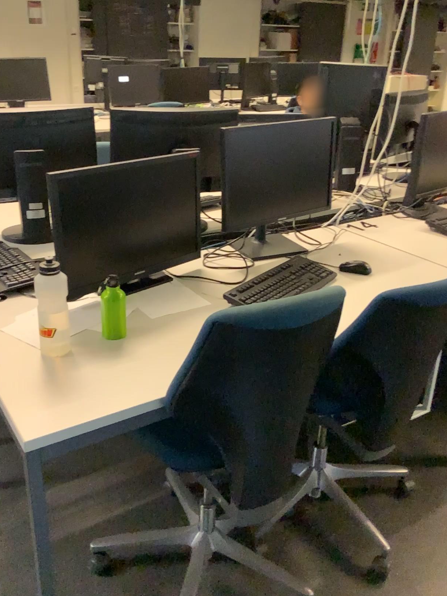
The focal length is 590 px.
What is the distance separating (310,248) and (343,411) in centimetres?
75

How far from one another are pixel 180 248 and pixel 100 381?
29.6 inches

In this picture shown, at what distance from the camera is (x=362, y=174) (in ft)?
8.20

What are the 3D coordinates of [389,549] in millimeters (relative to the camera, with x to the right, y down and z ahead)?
(522, 789, 1890)

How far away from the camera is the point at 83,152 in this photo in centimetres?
228

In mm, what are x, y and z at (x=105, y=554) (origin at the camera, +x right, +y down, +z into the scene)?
(-347, 756, 1748)

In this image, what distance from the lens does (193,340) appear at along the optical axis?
1.20m

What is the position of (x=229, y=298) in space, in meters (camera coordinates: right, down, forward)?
(0.02, 0.00, 1.61)

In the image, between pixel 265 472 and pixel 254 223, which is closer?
pixel 265 472

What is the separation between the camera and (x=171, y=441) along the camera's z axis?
1.51 m

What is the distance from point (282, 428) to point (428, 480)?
1.07 meters

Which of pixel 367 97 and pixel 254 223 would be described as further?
pixel 367 97

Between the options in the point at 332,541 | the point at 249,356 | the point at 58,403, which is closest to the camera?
the point at 249,356

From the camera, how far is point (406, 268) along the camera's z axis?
2097 mm

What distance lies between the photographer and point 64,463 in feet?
7.13

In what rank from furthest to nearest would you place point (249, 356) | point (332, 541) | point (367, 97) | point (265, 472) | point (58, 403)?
1. point (367, 97)
2. point (332, 541)
3. point (265, 472)
4. point (58, 403)
5. point (249, 356)

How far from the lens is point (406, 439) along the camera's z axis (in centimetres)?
239

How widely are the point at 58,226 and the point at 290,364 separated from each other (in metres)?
0.79

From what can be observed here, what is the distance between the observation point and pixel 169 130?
2321 millimetres

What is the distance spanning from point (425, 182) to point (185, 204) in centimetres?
153

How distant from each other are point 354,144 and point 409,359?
168 centimetres

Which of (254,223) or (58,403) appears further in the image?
(254,223)

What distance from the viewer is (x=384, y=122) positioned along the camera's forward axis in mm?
2407
